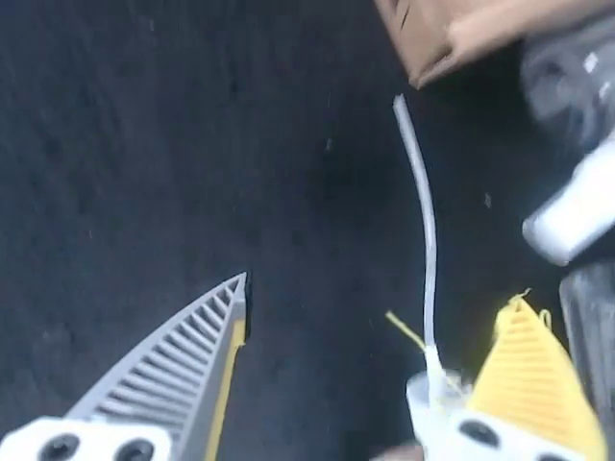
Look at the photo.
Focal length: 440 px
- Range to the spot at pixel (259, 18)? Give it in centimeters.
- Close to 15.8 centimetres.
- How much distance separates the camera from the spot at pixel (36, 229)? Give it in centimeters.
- It's about 17.6 centimetres away.
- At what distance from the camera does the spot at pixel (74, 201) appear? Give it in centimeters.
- 17.3 centimetres or so.
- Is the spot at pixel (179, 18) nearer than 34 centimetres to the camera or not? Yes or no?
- Yes.
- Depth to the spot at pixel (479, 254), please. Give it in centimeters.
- 15.9 centimetres from the camera.
